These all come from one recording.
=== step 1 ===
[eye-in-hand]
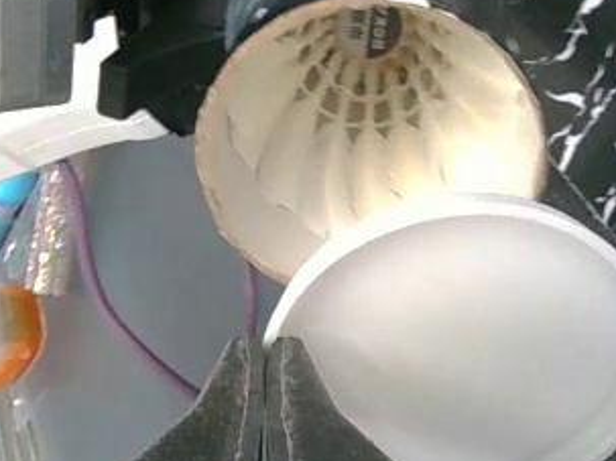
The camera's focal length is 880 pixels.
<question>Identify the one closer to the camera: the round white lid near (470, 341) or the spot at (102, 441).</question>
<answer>the round white lid near (470, 341)</answer>
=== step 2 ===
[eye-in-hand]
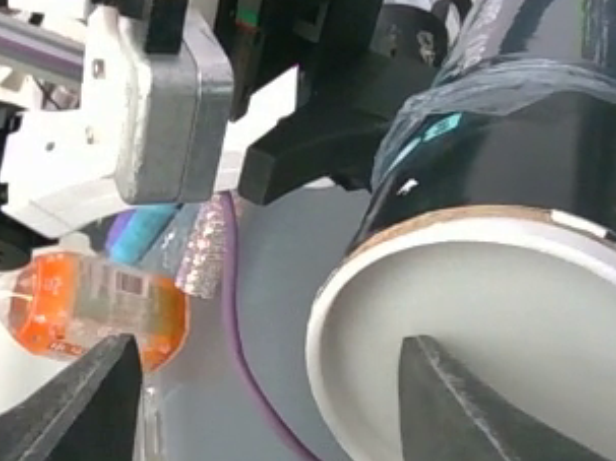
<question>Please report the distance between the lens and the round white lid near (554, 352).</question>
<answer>13.3 cm</answer>
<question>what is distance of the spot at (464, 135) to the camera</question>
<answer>16.0 cm</answer>
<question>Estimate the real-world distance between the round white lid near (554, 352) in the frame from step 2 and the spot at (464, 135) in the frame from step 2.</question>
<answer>4.5 cm</answer>
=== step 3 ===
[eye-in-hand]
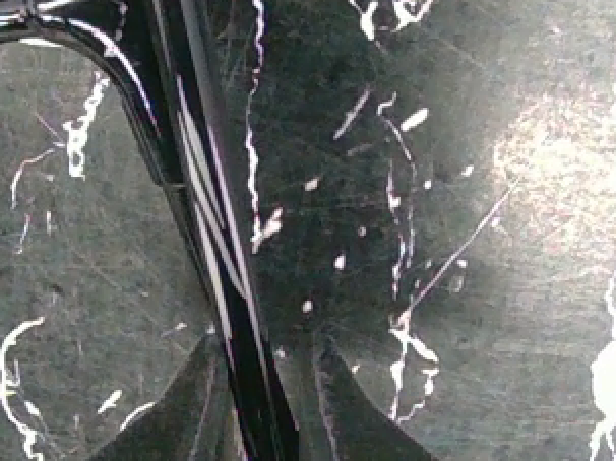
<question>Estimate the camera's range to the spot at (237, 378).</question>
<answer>13.5 cm</answer>
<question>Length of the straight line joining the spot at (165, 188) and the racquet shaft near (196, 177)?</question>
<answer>1.1 cm</answer>
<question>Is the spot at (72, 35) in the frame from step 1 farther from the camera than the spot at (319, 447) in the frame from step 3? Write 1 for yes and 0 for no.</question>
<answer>1</answer>
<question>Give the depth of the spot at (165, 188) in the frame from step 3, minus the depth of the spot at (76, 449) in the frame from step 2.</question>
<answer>3.0 cm</answer>
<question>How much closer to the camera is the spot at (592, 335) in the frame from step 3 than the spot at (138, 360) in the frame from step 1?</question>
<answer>53.0 cm</answer>
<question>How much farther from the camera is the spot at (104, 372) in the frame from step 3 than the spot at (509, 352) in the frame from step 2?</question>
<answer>2.6 cm</answer>
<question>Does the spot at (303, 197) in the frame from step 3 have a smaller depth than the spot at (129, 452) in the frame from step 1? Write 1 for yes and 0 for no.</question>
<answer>1</answer>
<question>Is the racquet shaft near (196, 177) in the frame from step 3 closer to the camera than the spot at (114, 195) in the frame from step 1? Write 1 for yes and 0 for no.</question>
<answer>1</answer>
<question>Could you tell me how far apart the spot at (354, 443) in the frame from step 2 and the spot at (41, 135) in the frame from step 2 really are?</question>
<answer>39.8 cm</answer>
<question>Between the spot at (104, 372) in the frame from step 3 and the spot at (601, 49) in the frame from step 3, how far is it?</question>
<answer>10.2 cm</answer>
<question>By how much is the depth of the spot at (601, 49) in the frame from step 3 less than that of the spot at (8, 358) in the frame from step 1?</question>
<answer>66.4 cm</answer>
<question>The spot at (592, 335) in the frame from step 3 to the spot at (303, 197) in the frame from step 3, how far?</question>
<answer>5.4 cm</answer>
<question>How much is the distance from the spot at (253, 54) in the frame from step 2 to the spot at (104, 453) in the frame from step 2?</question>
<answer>17.1 cm</answer>
